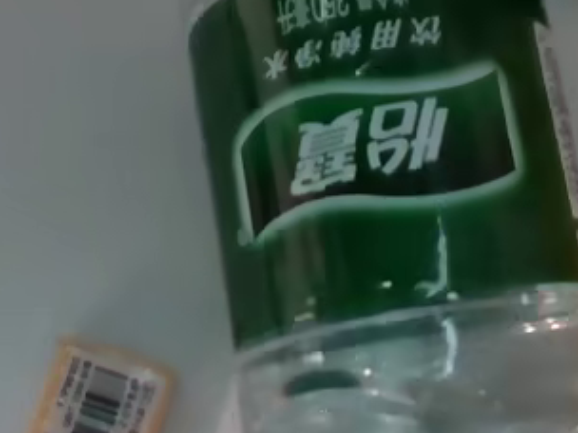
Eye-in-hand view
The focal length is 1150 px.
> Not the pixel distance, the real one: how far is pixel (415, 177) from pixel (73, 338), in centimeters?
Approximately 7.4cm.
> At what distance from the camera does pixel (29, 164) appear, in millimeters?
Approximately 219mm.
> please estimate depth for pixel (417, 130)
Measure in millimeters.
Approximately 161mm.
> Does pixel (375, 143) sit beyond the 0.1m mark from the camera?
Yes.
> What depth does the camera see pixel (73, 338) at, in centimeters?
Approximately 20.1cm.
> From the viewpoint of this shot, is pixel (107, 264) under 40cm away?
Yes.
